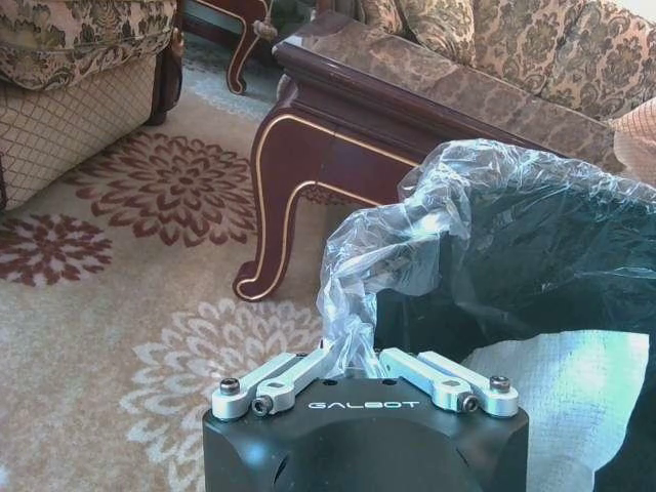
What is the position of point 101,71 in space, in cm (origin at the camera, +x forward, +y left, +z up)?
(78.5, 44.8, 35.8)

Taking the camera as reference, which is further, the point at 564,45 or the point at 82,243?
the point at 564,45

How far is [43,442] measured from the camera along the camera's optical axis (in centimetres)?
52.7

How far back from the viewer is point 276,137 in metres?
0.641

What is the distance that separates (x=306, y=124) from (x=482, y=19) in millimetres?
1819

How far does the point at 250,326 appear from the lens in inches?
31.34

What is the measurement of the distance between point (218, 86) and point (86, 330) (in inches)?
56.08

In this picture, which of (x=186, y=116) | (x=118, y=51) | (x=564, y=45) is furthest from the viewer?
(x=564, y=45)

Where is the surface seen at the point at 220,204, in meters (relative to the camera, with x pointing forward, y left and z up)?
(1.077, 0.290, 0.129)

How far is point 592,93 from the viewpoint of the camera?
2.053m

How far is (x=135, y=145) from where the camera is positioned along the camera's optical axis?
115.7 centimetres

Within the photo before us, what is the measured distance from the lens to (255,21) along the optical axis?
158.3 centimetres

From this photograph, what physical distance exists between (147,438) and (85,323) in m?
0.235

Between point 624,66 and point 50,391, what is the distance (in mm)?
2615

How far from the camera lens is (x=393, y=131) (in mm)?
617

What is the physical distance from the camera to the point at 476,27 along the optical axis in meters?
1.975

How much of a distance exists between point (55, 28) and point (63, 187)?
0.393 meters

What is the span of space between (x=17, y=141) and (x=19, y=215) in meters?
0.176

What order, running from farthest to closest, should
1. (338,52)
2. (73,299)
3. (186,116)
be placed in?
(186,116), (73,299), (338,52)

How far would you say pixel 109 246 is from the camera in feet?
2.707

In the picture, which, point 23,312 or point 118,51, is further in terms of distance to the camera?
point 118,51

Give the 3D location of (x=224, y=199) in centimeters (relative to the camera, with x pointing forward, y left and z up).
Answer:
(110.5, 28.6, 14.7)

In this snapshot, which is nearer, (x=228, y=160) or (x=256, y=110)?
(x=228, y=160)
